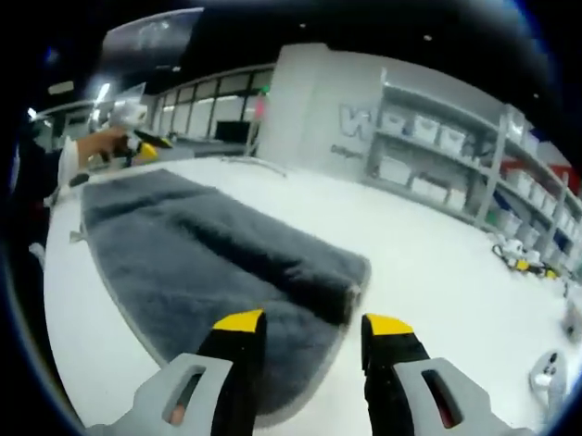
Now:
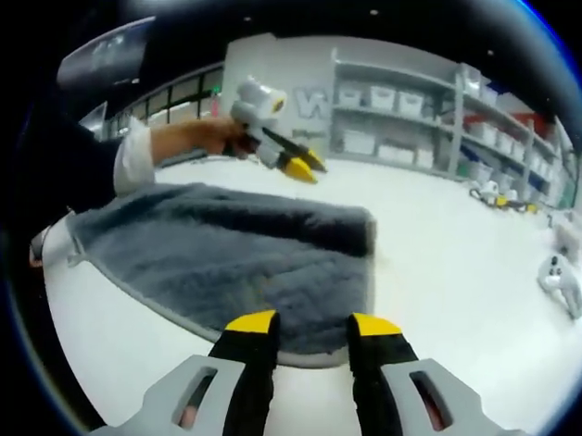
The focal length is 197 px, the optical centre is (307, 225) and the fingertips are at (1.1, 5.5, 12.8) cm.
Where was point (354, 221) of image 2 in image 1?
[332, 284]
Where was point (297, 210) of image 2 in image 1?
[280, 255]
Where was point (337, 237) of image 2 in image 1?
[315, 294]
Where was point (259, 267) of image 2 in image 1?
[222, 307]
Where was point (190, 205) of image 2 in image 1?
[187, 217]
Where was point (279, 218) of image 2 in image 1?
[260, 258]
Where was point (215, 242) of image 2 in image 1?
[196, 264]
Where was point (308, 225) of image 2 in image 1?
[286, 275]
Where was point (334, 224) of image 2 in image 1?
[312, 282]
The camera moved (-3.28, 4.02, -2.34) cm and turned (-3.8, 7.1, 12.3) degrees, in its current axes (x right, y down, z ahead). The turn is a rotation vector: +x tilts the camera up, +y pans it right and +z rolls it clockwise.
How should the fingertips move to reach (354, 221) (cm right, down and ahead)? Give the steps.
Match in image 1: (332, 284)
Lens distortion: small
Without the rotation = (332, 284) rotated by (3.8, -7.1, -12.3) degrees = (318, 266)
Shift in y = 266 - 221 = 45 px
Pixels from centre = 266 - 225 = 41 px
Depth = (focal length · move down - pixels from centre · move ahead) / shift = (197 · 4.02 - 41 · (-2.34)) / 45 = (791.94 - (-95.94)) / 45 = 887.88 / 45 = 19.7 cm
Right of the camera = (x - centre x) · depth / focal length = (354 - 307) · 19.7 / 197 = 4.7 cm
Down from the camera = (y - centre y) · depth / focal length = (221 - 225) · 19.7 / 197 = -0.4 cm
Offset = (right, down, depth) - fingertips = (4.7, -0.4, 19.7) - (1.1, 5.5, 12.8) = (3.6, -5.9, 6.9) cm
Is that point where the fingertips would close? no
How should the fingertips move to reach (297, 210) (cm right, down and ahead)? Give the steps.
Match in image 1: (280, 255)
Lens distortion: small
Without the rotation = (280, 255) rotated by (3.8, -7.1, -12.3) degrees = (261, 250)
Shift in y = 250 - 210 = 40 px
Pixels from centre = 250 - 225 = 25 px
Depth = (focal length · move down - pixels from centre · move ahead) / shift = (197 · 4.02 - 25 · (-2.34)) / 40 = (791.94 - (-58.5)) / 40 = 850.44 / 40 = 21.3 cm
Right of the camera = (x - centre x) · depth / focal length = (297 - 307) · 21.3 / 197 = -1.1 cm
Down from the camera = (y - centre y) · depth / focal length = (210 - 225) · 21.3 / 197 = -1.6 cm
Offset = (right, down, depth) - fingertips = (-1.1, -1.6, 21.3) - (1.1, 5.5, 12.8) = (-2.2, -7.1, 8.5) cm
Is that point where the fingertips would close? no
